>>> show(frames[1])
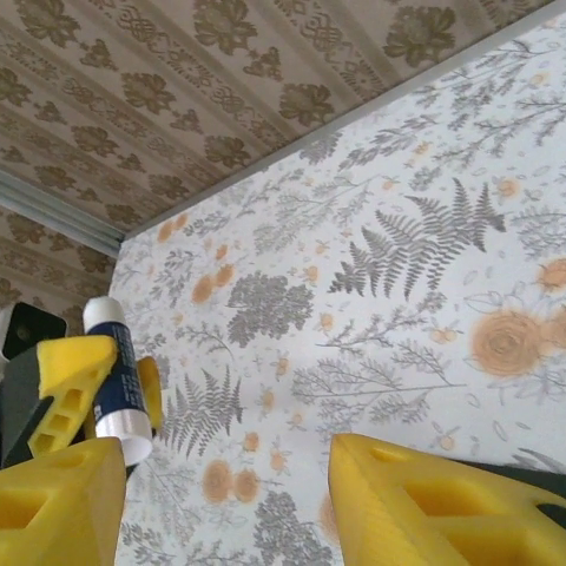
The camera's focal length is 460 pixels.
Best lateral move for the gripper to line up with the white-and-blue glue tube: left.
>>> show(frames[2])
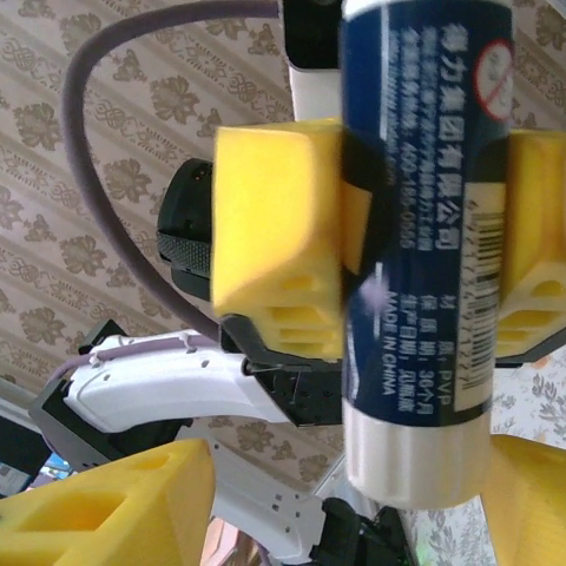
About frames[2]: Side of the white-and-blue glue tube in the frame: right.
